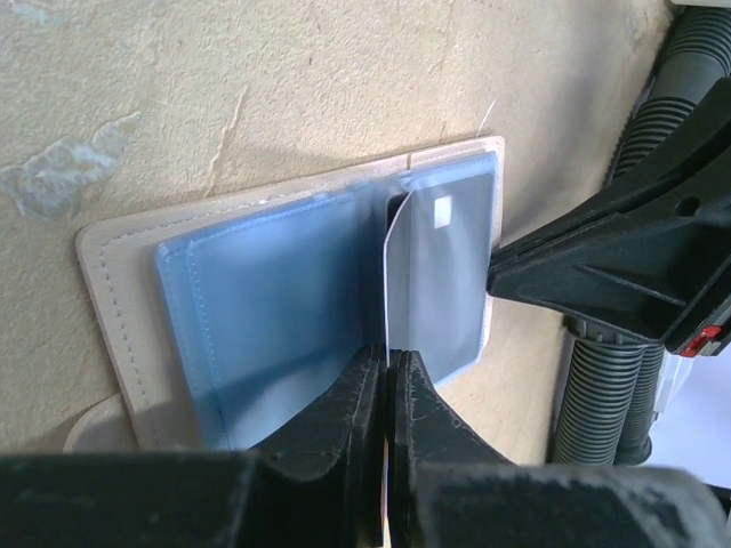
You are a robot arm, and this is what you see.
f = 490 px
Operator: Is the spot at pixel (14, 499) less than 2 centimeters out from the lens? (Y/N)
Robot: N
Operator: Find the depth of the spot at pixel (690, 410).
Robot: 74.4 centimeters from the camera.
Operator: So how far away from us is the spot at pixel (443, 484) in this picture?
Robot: That's 3.1 centimeters.
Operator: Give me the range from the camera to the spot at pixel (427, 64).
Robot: I'd estimate 16.8 centimeters.
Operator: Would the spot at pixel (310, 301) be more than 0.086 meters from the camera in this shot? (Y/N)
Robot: Y
